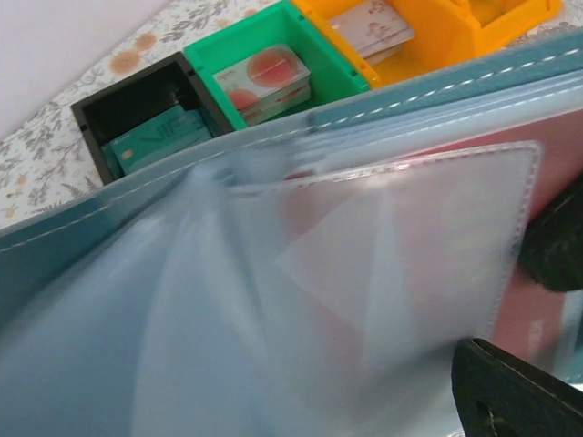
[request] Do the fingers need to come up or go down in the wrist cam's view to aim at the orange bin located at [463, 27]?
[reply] up
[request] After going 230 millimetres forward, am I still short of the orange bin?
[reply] yes
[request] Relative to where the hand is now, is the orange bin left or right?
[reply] right
